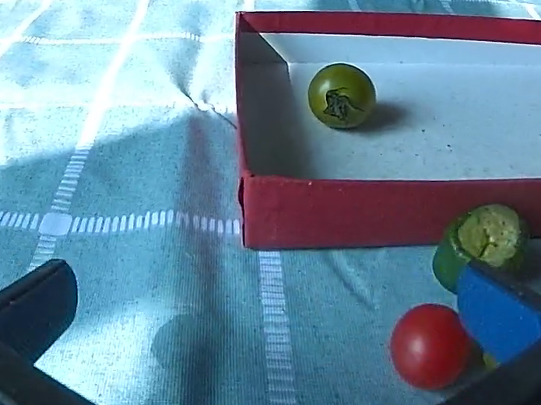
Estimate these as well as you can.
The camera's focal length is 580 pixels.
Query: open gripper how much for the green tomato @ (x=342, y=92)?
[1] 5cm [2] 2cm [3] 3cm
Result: [3] 3cm
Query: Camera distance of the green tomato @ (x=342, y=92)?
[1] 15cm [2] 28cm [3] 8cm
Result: [2] 28cm
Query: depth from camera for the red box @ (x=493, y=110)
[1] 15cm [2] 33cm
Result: [2] 33cm
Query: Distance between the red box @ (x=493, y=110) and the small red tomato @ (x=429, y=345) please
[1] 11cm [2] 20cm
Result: [2] 20cm
